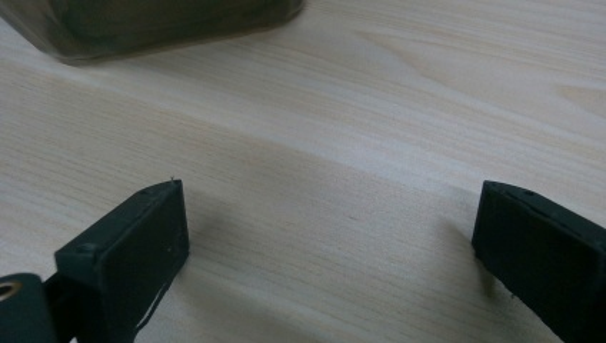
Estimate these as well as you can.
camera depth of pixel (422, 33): 0.14 metres
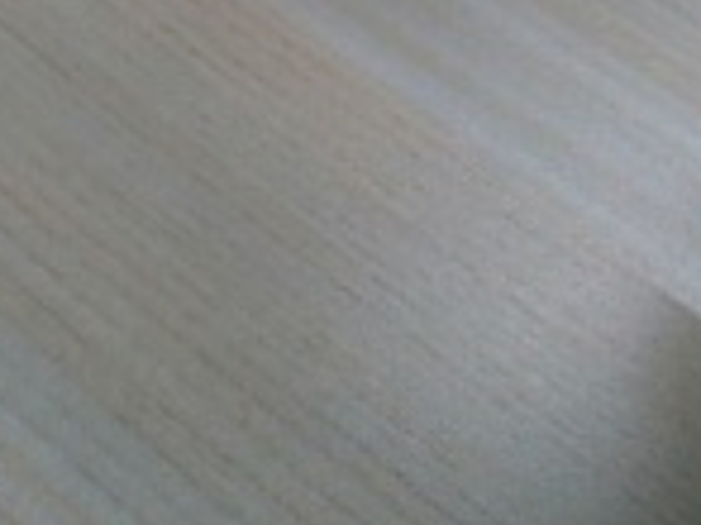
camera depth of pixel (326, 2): 0.12 metres
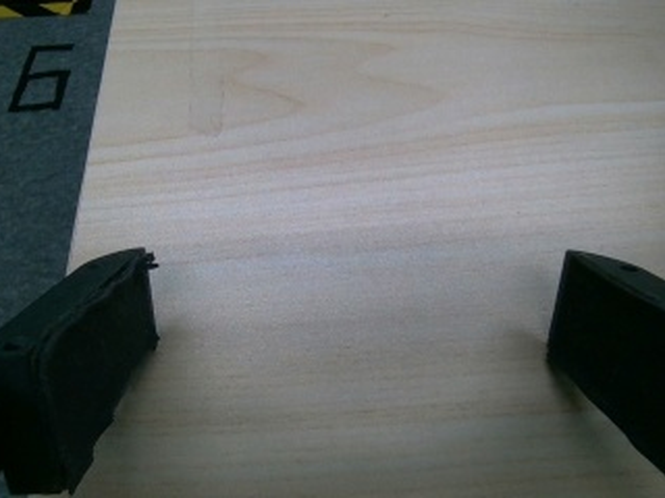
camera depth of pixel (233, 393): 0.10 metres
